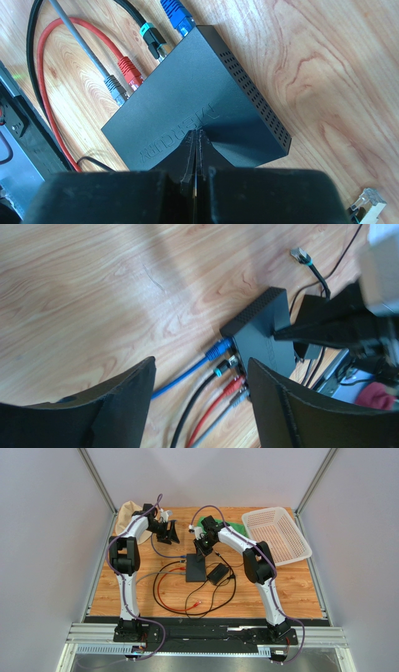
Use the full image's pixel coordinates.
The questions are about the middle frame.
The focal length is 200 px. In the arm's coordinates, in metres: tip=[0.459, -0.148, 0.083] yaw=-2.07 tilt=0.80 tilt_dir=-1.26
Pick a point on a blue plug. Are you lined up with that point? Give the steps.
Blue plug: pixel (218, 348)
Going straight down, the gripper lands at: (163, 339)
Error right in the image ≈ 0.061 m
Error up in the image ≈ -0.019 m
Image right, in the arm's axes = (cos(yaw), sin(yaw)) = (cos(-2.07), sin(-2.07)) = (-0.479, -0.878)
Image up, in the arm's axes = (-sin(yaw), cos(yaw)) = (0.878, -0.479)
Move = error right × image right + error up × image up = 0.061 × (-0.479, -0.878) + (-0.019) × (0.878, -0.479) = (-0.046, -0.044) m
Target = tip + move = (0.459, -0.148) + (-0.046, -0.044) = (0.413, -0.192) m
Distance to move = √((-0.046)² + (-0.044)²) = 0.064 m
Lined up (within 0.02 m)? 0.064 ≥ 0.02, so no
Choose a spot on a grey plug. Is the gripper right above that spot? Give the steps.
Grey plug: pixel (242, 395)
Going straight down, the gripper lands at: (163, 339)
Error right in the image ≈ 0.115 m
Error up in the image ≈ -0.106 m
Image right, in the arm's axes = (cos(yaw), sin(yaw)) = (cos(-2.07), sin(-2.07)) = (-0.479, -0.878)
Image up, in the arm's axes = (-sin(yaw), cos(yaw)) = (0.878, -0.479)
Move = error right × image right + error up × image up = 0.115 × (-0.479, -0.878) + (-0.106) × (0.878, -0.479) = (-0.148, -0.050) m
Target = tip + move = (0.459, -0.148) + (-0.148, -0.050) = (0.311, -0.198) m
Distance to move = √((-0.148)² + (-0.050)²) = 0.156 m
Lined up (within 0.02 m)? 0.156 ≥ 0.02, so no
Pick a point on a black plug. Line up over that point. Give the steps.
Black plug: pixel (224, 368)
Going straight down, the gripper lands at: (163, 339)
Error right in the image ≈ 0.073 m
Error up in the image ≈ -0.048 m
Image right, in the arm's axes = (cos(yaw), sin(yaw)) = (cos(-2.07), sin(-2.07)) = (-0.479, -0.878)
Image up, in the arm's axes = (-sin(yaw), cos(yaw)) = (0.878, -0.479)
Move = error right × image right + error up × image up = 0.073 × (-0.479, -0.878) + (-0.048) × (0.878, -0.479) = (-0.077, -0.041) m
Target = tip + move = (0.459, -0.148) + (-0.077, -0.041) = (0.382, -0.189) m
Distance to move = √((-0.077)² + (-0.041)²) = 0.087 m
Lined up already (within 0.02 m)? 0.087 ≥ 0.02, so no
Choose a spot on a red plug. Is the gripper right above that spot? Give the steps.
Red plug: pixel (235, 385)
Going straight down, the gripper lands at: (163, 339)
Error right in the image ≈ 0.097 m
Error up in the image ≈ -0.082 m
Image right, in the arm's axes = (cos(yaw), sin(yaw)) = (cos(-2.07), sin(-2.07)) = (-0.479, -0.878)
Image up, in the arm's axes = (-sin(yaw), cos(yaw)) = (0.878, -0.479)
Move = error right × image right + error up × image up = 0.097 × (-0.479, -0.878) + (-0.082) × (0.878, -0.479) = (-0.118, -0.046) m
Target = tip + move = (0.459, -0.148) + (-0.118, -0.046) = (0.341, -0.194) m
Distance to move = √((-0.118)² + (-0.046)²) = 0.127 m
Lined up (within 0.02 m)? 0.127 ≥ 0.02, so no
